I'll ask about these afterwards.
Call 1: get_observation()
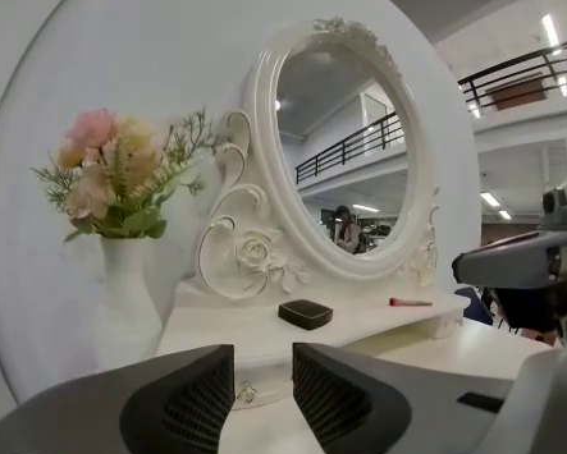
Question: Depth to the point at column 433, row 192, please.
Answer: 20.5in.

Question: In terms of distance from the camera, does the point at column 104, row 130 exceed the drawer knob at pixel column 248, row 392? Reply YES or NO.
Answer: NO.

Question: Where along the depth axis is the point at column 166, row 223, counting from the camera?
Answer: 9.5in.

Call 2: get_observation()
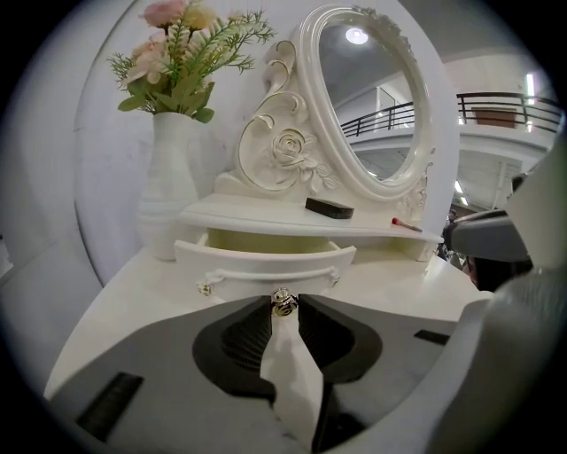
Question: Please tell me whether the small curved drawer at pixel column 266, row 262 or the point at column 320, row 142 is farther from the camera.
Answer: The point at column 320, row 142.

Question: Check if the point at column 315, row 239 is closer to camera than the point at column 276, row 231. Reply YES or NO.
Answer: NO.

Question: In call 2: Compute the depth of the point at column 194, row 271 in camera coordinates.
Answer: 3.9in.

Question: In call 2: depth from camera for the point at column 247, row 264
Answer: 4.1in.

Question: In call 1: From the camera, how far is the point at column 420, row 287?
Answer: 19.6in.

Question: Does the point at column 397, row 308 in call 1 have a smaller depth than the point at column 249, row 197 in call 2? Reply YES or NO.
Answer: NO.

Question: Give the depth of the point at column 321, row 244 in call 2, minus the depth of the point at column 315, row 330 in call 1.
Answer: -3.3in.

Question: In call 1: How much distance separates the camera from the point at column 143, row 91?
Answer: 10.6in.

